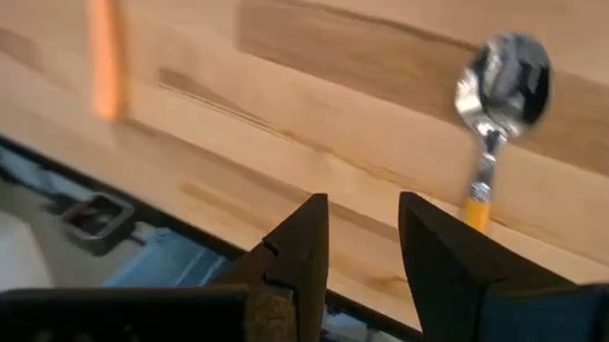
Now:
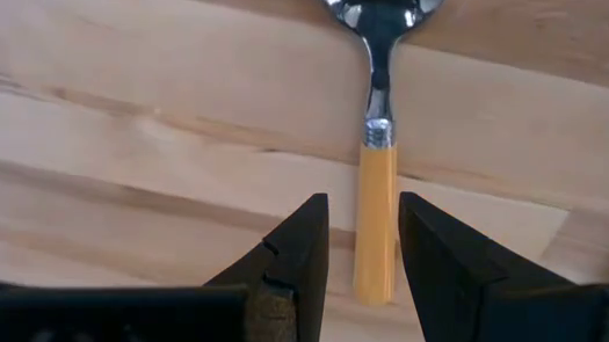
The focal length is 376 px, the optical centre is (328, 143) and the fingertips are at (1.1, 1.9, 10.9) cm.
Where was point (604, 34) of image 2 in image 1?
out of view
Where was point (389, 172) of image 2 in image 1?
[482, 216]
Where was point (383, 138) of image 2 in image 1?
[482, 195]
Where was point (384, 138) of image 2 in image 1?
[483, 195]
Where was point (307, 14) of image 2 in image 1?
[448, 117]
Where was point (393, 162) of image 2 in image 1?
[487, 211]
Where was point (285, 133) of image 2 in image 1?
[418, 180]
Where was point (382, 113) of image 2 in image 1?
[484, 180]
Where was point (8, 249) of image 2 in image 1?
[225, 217]
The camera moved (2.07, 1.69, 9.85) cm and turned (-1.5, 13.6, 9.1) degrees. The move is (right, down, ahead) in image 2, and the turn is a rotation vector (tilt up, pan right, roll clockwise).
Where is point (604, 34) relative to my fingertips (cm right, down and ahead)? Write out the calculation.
In image 1: out of view, so can't triangulate
Depth by eye ~ 12.3 cm
Right of the camera ~ 9.2 cm
Down from the camera ~ -3.6 cm
From the fingertips = (right, down, depth) - fingertips = (9.2, -3.6, 12.3) - (1.1, 1.9, 10.9) = (8.1, -5.5, 1.4) cm
Between the fingers? no
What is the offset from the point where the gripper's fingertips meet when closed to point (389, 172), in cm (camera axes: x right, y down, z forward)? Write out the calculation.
In image 1: (482, 216)
Lens distortion: small, but the point shifts too little to triangulate reliably
Depth by eye ~ 14.9 cm
Right of the camera = (x - centre x) * depth / focal length = (389 - 328) * 14.9 / 376 = 2.4 cm
Down from the camera = (y - centre y) * depth / focal length = (172 - 143) * 14.9 / 376 = 1.1 cm
From the fingertips = (right, down, depth) - fingertips = (2.4, 1.1, 14.9) - (1.1, 1.9, 10.9) = (1.3, -0.8, 4.0) cm
Between the fingers? no
